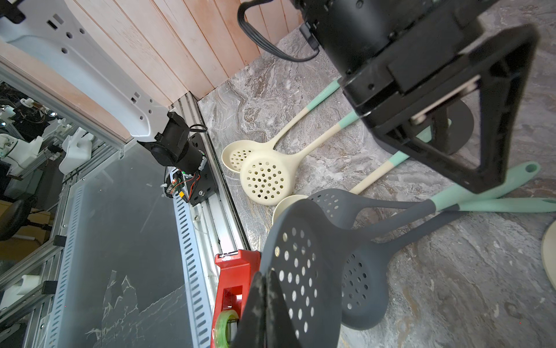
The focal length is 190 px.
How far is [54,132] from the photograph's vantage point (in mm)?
748

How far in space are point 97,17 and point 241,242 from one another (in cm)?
58.9

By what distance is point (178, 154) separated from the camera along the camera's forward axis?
15.21 inches

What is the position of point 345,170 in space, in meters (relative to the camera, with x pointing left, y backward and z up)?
(-0.140, -0.347, 0.003)

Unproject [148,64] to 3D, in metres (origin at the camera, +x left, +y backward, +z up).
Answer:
(0.342, -0.561, 0.287)

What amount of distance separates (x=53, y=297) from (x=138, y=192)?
31.3 centimetres

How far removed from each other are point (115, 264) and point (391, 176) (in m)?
0.618

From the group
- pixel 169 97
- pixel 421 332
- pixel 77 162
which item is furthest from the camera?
pixel 77 162

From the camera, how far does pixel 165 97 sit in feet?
2.114

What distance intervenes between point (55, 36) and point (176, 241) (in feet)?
1.168

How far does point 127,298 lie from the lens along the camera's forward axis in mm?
408

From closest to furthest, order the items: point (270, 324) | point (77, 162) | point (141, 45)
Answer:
point (270, 324) → point (141, 45) → point (77, 162)

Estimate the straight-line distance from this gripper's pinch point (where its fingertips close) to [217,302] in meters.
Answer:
0.228

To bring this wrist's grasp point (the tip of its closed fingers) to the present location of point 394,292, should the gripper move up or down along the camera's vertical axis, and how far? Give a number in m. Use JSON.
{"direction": "down", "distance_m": 0.095}

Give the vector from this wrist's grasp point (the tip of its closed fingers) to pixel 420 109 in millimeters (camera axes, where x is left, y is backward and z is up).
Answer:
(-81, -7, 81)

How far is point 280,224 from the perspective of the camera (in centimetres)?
10.5

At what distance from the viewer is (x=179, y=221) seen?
0.447 m

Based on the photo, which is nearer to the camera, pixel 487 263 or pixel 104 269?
pixel 487 263

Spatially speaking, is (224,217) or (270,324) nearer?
(270,324)

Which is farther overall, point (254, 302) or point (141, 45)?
point (141, 45)

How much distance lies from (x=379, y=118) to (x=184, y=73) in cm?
65.2

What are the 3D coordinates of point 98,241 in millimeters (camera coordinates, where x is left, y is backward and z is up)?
(457, -527, -177)

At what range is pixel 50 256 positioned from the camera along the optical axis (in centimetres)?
58.0

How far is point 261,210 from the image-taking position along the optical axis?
0.380 metres

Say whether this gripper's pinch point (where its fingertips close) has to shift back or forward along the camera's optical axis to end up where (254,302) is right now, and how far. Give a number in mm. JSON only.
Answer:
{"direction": "back", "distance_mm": 23}

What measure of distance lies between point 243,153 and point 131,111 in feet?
0.689

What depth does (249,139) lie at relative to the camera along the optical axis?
472 millimetres
